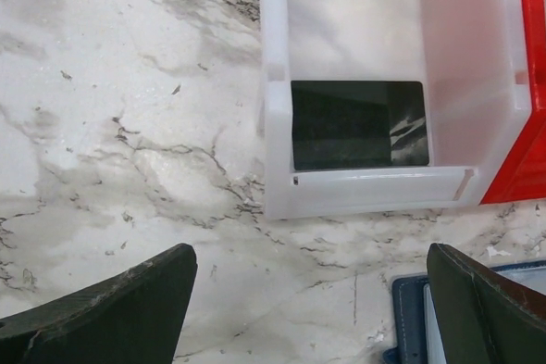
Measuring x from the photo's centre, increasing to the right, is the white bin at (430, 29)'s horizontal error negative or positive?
Positive.

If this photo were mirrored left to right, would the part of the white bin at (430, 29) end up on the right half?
No.

